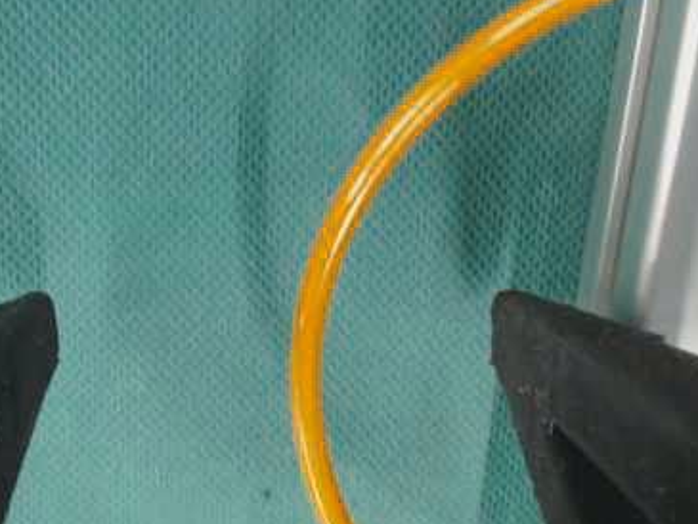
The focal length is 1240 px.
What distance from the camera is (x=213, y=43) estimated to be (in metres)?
0.177

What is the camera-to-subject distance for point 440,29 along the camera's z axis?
0.176 m

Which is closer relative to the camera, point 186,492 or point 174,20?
point 174,20

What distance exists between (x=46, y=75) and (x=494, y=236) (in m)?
0.071

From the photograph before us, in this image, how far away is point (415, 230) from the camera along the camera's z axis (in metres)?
0.192

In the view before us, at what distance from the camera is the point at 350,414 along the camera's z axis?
20.7 centimetres

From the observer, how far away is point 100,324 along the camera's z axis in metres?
0.198

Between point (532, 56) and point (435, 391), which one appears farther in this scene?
point (435, 391)

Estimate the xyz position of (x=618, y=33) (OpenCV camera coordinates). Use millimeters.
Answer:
(38, -32, 176)

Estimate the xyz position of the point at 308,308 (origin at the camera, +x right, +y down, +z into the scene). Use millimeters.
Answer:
(-6, 7, 177)

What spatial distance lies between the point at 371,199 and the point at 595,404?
74mm

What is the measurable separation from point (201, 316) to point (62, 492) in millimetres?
43

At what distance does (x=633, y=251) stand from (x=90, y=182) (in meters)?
0.080

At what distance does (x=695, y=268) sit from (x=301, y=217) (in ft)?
0.192

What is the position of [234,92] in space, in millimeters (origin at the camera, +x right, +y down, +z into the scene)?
(-17, -25, 180)

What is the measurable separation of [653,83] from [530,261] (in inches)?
1.61

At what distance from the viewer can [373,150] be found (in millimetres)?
171

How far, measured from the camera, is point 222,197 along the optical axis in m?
0.188

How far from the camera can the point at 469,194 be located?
0.188 metres

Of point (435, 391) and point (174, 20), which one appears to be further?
point (435, 391)

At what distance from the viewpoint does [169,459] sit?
8.30 inches
